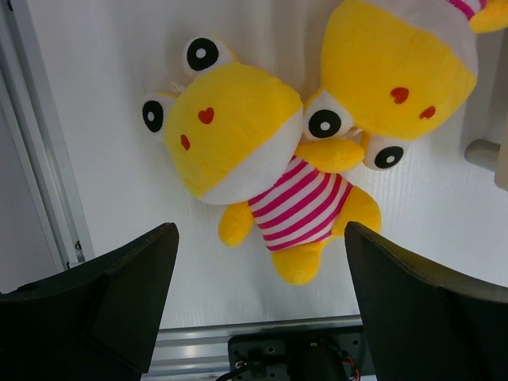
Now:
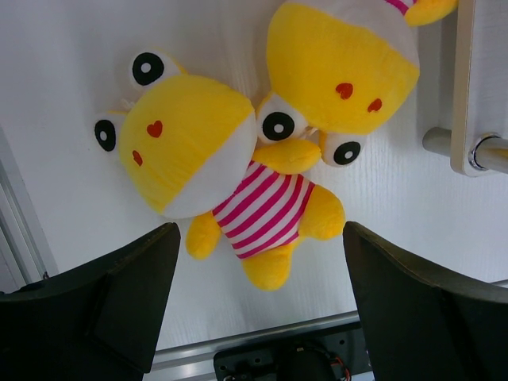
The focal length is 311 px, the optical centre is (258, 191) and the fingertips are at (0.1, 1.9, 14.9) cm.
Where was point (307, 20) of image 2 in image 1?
[371, 19]
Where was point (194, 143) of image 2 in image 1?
[243, 133]
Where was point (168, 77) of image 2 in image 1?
[222, 64]
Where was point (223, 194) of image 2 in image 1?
[262, 185]
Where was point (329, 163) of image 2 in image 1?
[369, 166]
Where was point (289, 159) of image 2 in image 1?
[332, 158]
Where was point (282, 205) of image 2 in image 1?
[319, 202]
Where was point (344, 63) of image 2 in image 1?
[403, 67]
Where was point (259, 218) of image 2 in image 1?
[294, 213]
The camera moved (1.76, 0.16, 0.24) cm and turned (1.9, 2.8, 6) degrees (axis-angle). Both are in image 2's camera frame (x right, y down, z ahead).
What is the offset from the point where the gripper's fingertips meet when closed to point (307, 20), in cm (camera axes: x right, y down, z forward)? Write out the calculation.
Match in image 1: (371, 19)
Lens distortion: small
Without the rotation = (371, 19) rotated by (-1.9, -2.8, -6) degrees = (335, 25)
Disparity in x = 335 − 307 = 28 px
Pixels from centre = 335 − 258 = 77 px
Depth = (focal length × move right − pixels from centre × move ahead) / disparity = (311 × 1.76 − 77 × 0.24) / 28 = (547.36 − 18.48) / 28 = 528.88 / 28 = 18.9 cm
Right of the camera = (x − centre x) × depth / focal length = (307 − 258) × 18.9 / 311 = 3.0 cm
Down from the camera = (y − centre y) × depth / focal length = (20 − 191) × 18.9 / 311 = -10.4 cm
Offset = (right, down, depth) − fingertips = (3.0, -10.4, 18.9) − (0.1, 1.9, 14.9) = (2.9, -12.3, 4.0) cm
Between the fingers? no
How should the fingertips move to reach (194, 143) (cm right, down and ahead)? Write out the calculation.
Match in image 1: (243, 133)
Lens distortion: small
Without the rotation = (243, 133) rotated by (-1.9, -2.8, -6) degrees = (222, 146)
Disparity in x = 222 − 194 = 28 px
Pixels from centre = 222 − 258 = -36 px
Depth = (focal length × move right − pixels from centre × move ahead) / disparity = (311 × 1.76 − (-36) × 0.24) / 28 = (547.36 − (-8.64)) / 28 = 556 / 28 = 19.9 cm
Right of the camera = (x − centre x) × depth / focal length = (194 − 258) × 19.9 / 311 = -4.1 cm
Down from the camera = (y − centre y) × depth / focal length = (143 − 191) × 19.9 / 311 = -3.1 cm
Offset = (right, down, depth) − fingertips = (-4.1, -3.1, 19.9) − (0.1, 1.9, 14.9) = (-4.2, -5.0, 5.0) cm
Between the fingers? no
